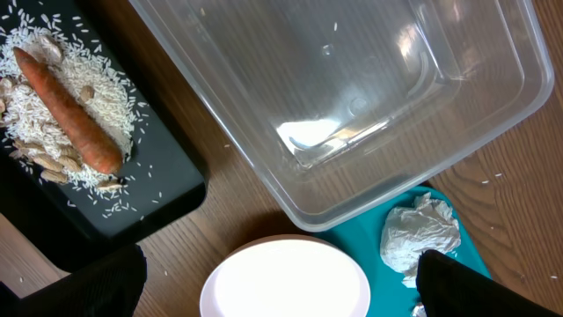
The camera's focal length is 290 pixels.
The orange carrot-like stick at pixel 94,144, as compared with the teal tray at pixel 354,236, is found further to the left in the image.
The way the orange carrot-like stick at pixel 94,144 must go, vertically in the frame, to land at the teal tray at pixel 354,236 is down.
